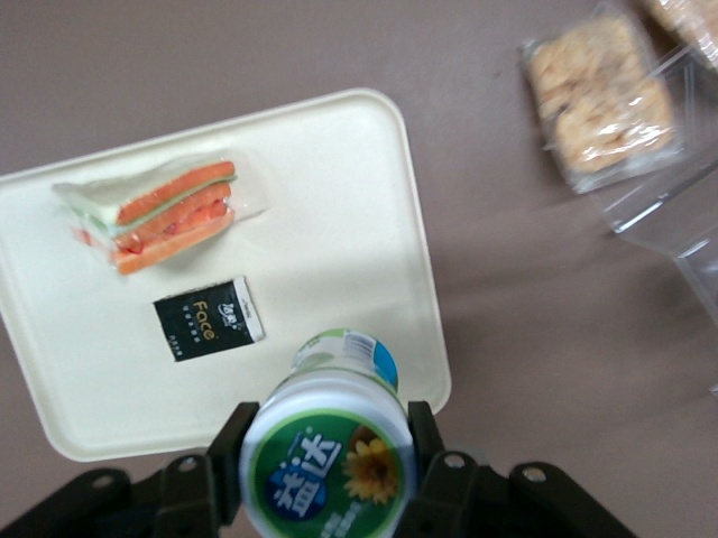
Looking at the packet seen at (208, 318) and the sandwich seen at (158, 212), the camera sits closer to the sandwich.
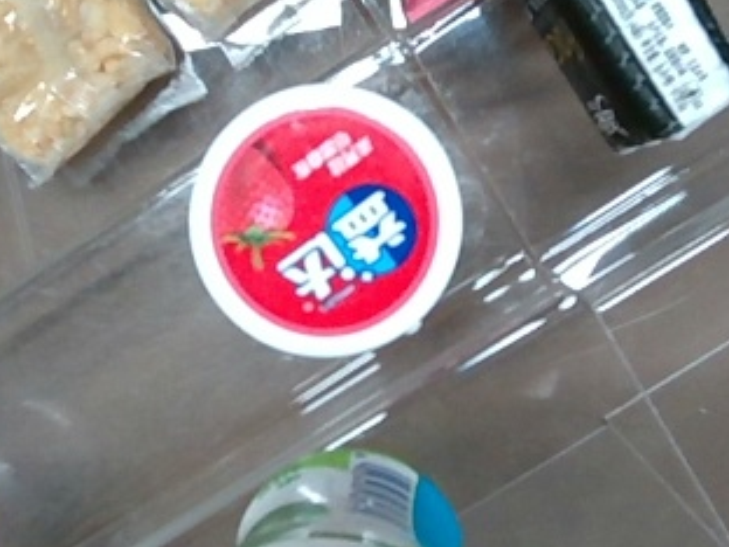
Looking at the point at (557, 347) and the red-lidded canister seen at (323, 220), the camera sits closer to the red-lidded canister seen at (323, 220).
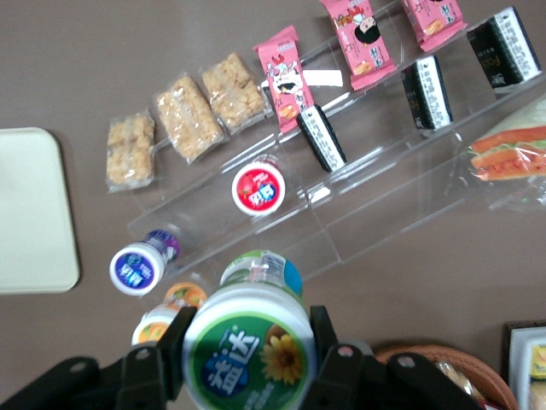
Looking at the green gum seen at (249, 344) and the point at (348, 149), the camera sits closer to the green gum seen at (249, 344).
